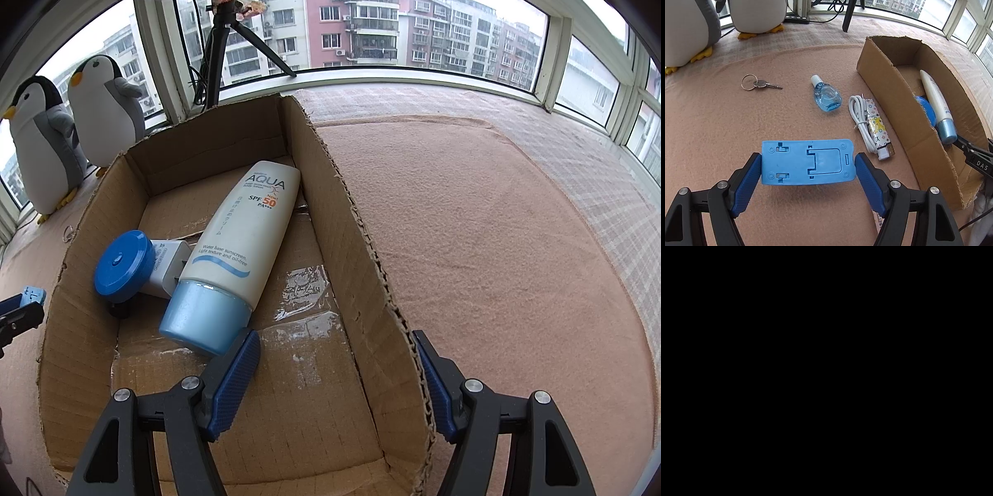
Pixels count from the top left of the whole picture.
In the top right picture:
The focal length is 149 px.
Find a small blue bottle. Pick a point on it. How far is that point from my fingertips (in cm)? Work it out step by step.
Where the fingertips would meet: at (808, 153), depth ≈ 13.1 cm
Small blue bottle: at (826, 97), depth ≈ 17.3 cm
Forward = object depth − fingertip depth = 17.3 − 13.1 = 4.2 cm
Right of the fingertips ≈ 2.1 cm
Down from the fingertips ≈ -5.5 cm
Distance = √(forward² + right² + down²) = √(4.2² + 2.1² + (-5.5)²) = 7.2 cm
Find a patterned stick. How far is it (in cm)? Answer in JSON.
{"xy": [878, 128], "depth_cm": 16.2}
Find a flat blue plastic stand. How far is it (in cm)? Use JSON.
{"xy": [807, 162], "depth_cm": 10.9}
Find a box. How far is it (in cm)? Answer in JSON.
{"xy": [891, 80], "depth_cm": 15.1}
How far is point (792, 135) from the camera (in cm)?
16.4
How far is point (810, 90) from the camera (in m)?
0.20
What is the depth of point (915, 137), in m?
0.13
